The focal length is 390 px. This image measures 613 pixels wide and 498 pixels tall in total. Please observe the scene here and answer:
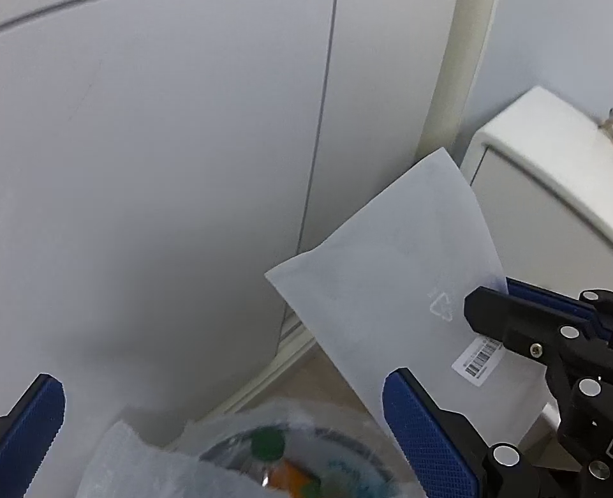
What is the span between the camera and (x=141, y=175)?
0.213 metres

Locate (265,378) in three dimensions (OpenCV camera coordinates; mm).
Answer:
(-66, 223, 652)

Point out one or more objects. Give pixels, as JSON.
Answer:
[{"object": "round bin", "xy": [289, 495]}]

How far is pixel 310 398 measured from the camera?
0.716 metres

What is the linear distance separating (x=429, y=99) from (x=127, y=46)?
54.0cm

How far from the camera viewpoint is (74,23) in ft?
0.414

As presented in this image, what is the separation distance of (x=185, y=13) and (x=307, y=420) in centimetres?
36.5

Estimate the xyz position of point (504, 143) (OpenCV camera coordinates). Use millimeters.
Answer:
(205, -104, 354)

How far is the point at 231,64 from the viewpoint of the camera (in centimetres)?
22.0

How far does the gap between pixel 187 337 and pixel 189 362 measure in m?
0.055

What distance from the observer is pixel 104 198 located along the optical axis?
0.199 metres

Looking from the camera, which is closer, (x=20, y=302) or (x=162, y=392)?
(x=20, y=302)

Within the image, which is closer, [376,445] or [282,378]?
[376,445]

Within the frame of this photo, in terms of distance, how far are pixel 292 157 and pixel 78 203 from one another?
20.0cm

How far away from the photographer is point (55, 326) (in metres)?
0.218

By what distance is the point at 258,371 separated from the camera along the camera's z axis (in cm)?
65.3

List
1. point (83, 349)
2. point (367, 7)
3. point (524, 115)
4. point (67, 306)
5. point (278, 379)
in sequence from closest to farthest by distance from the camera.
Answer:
point (67, 306), point (83, 349), point (367, 7), point (524, 115), point (278, 379)

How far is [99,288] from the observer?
235mm
